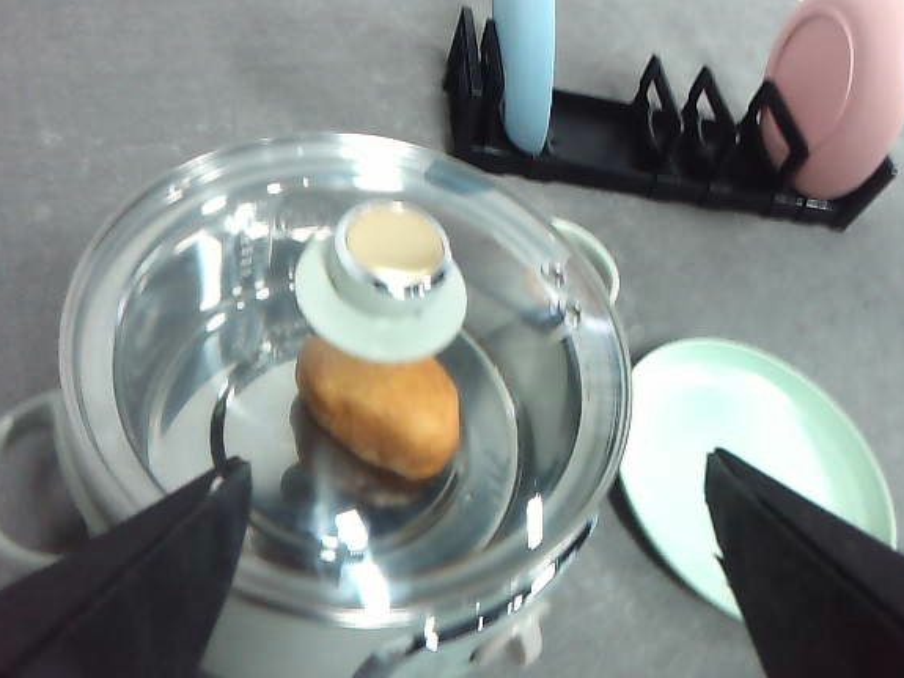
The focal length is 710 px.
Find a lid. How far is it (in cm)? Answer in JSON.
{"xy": [191, 291], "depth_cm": 35.1}
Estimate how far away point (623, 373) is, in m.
0.342
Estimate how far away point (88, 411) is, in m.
0.267
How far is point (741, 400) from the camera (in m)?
0.542
